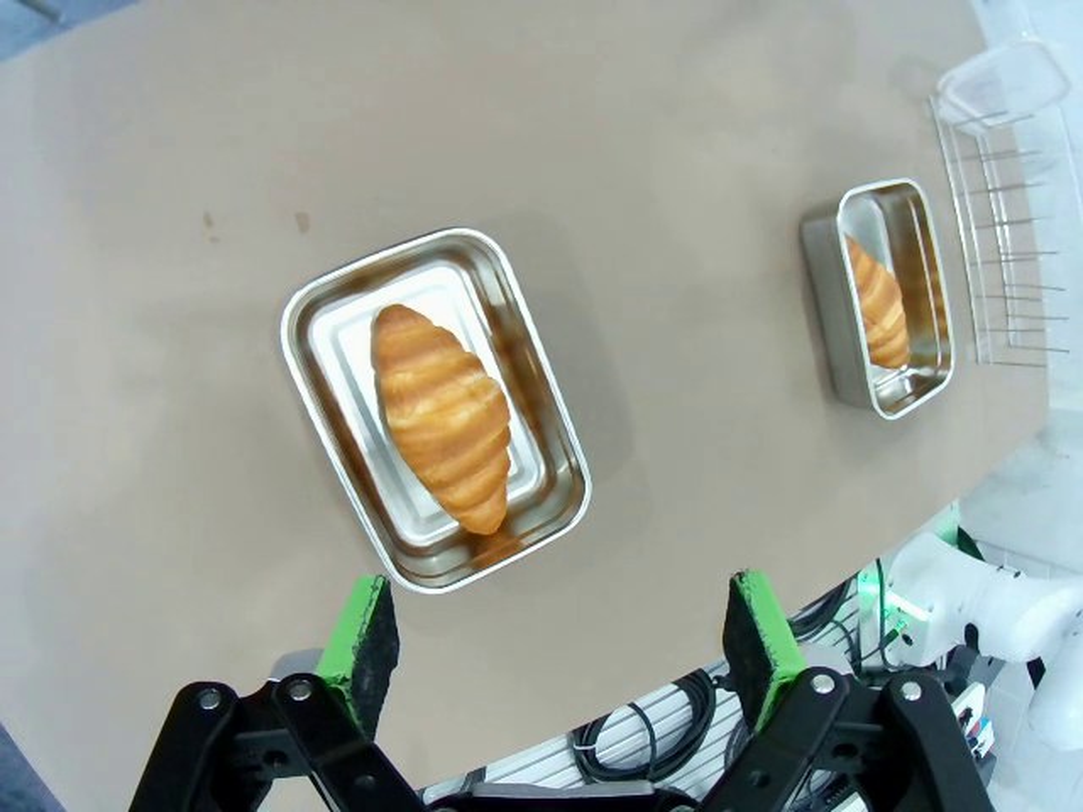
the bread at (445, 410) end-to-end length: 0.126 meters
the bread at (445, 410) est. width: 0.064 meters
